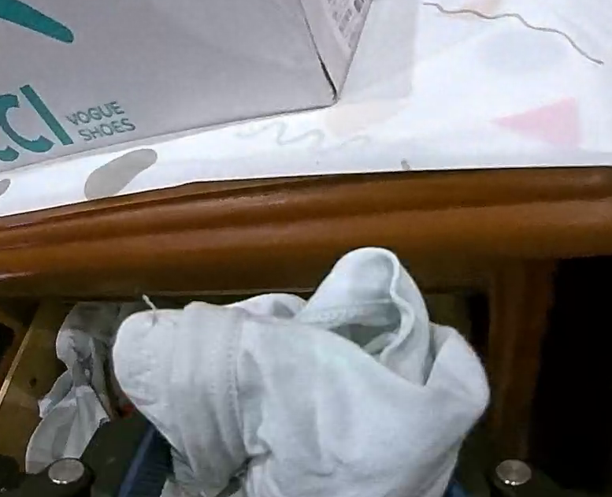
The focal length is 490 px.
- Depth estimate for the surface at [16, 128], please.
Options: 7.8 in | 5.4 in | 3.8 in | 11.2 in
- 7.8 in
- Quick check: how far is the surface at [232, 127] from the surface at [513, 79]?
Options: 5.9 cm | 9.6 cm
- 9.6 cm
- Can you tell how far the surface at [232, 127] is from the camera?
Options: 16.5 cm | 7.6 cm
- 16.5 cm
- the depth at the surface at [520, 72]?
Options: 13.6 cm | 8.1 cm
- 13.6 cm
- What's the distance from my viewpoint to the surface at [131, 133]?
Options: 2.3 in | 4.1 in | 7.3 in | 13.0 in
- 7.3 in
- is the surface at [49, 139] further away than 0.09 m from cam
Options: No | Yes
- Yes
